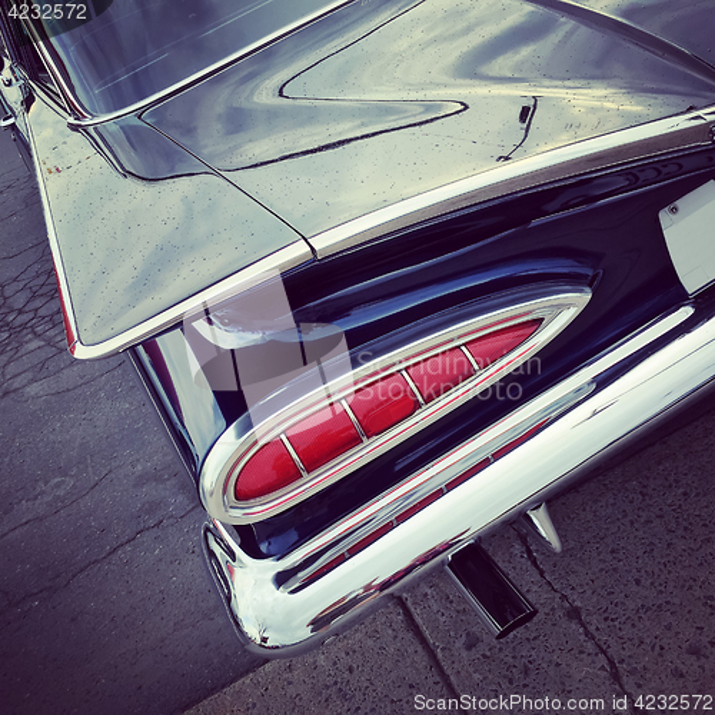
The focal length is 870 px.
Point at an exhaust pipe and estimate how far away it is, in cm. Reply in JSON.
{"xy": [489, 591], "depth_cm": 119.8}
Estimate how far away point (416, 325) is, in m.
1.071
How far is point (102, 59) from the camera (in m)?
1.526
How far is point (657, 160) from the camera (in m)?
1.112
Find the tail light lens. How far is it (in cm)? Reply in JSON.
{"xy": [371, 412], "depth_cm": 106.1}
